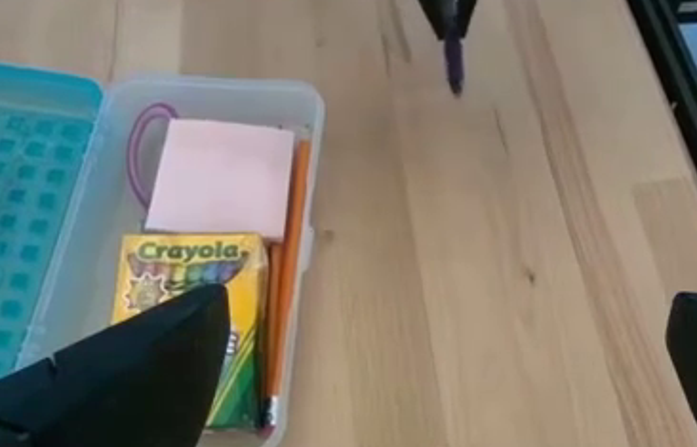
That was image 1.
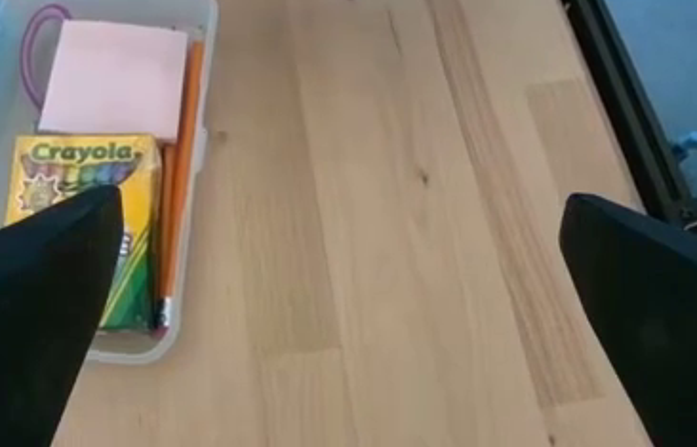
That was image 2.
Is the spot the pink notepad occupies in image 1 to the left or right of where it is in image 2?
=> right
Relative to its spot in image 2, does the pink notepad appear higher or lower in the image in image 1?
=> lower
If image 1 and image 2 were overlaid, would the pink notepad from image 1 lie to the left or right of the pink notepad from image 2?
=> right
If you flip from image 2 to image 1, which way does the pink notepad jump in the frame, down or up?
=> down
